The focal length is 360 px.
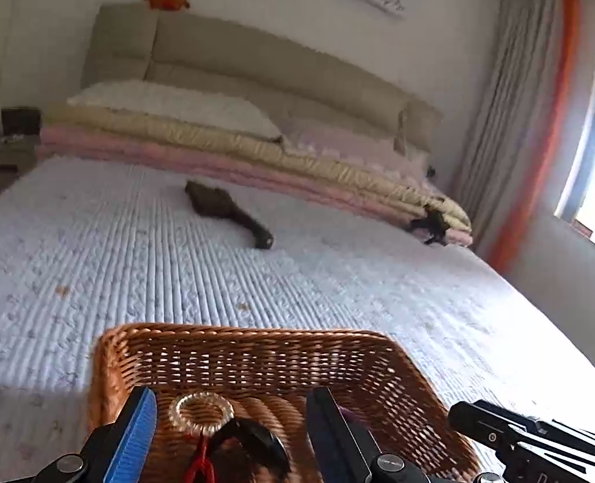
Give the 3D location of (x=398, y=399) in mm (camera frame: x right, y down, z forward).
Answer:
(104, 148, 315)

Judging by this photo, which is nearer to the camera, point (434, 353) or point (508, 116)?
point (434, 353)

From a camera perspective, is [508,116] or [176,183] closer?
[176,183]

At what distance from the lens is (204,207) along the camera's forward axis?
72.4 cm

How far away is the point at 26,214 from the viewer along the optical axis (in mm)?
466

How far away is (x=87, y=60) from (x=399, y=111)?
1.601 meters

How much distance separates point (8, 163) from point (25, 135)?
0.270 m

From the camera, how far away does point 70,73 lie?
4.402 feet

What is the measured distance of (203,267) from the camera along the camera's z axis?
50.3 centimetres

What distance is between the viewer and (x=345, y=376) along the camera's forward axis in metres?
0.342

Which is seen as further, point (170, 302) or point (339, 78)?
point (339, 78)

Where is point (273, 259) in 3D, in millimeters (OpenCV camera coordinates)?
(-42, 32, 615)

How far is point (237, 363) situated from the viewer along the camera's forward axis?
0.283 metres

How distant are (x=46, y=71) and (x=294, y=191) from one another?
1.369 m

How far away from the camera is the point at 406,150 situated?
1.946 m

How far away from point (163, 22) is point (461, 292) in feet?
5.137

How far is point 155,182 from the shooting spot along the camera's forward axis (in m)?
0.821
